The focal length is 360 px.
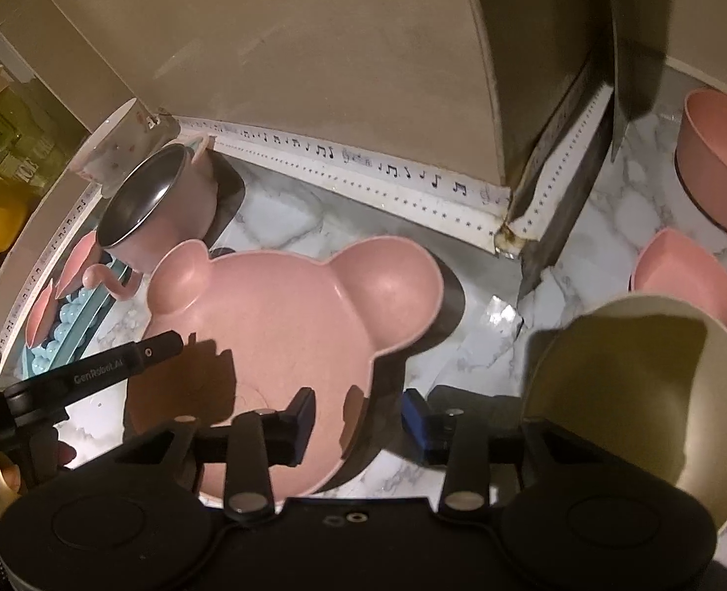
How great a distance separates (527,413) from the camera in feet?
0.395

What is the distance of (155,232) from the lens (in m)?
0.265

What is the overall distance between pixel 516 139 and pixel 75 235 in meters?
0.509

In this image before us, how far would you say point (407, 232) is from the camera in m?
0.205

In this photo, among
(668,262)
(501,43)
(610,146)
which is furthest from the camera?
(610,146)

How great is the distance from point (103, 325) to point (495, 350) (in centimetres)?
38.9

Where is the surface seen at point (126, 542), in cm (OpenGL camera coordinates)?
(-3.6, -3.7, -3.7)

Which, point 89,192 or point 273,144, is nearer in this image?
point 273,144

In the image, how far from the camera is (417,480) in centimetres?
16.9

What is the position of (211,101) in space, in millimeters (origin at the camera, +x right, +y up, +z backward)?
(-124, 161, -255)

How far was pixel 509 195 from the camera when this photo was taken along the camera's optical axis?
0.145 metres

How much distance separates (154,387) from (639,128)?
0.426 m

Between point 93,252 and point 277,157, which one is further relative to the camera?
point 93,252

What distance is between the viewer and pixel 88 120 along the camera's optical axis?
337 millimetres

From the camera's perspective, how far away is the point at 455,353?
0.195m

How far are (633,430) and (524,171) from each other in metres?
0.138

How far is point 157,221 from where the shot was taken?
0.856ft
